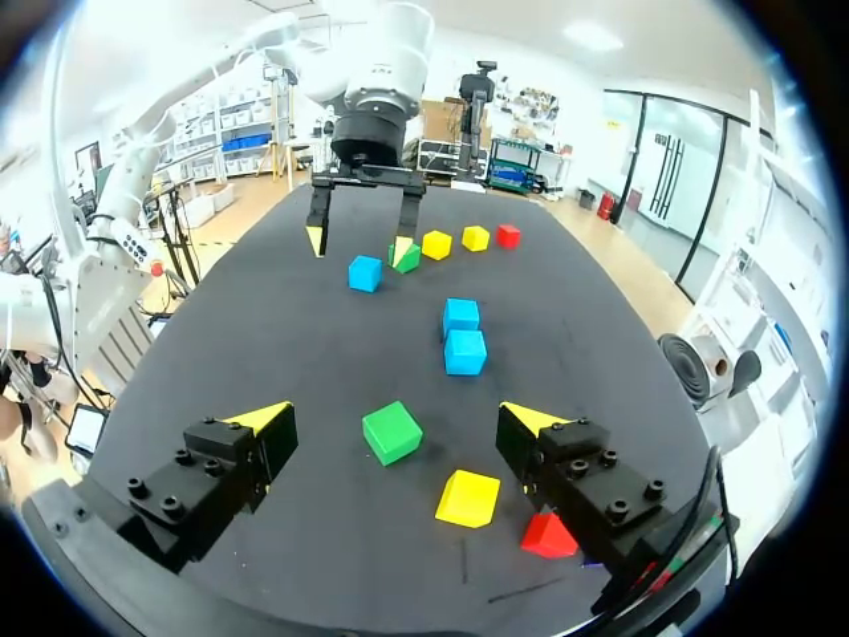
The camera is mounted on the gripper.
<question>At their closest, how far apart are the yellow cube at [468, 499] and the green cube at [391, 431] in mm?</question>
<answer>33</answer>
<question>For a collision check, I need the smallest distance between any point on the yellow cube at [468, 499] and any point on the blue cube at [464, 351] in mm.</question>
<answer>101</answer>
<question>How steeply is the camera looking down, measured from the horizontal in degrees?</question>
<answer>42</answer>
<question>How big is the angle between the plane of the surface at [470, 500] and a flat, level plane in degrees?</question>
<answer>2</answer>
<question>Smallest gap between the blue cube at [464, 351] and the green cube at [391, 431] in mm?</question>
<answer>66</answer>
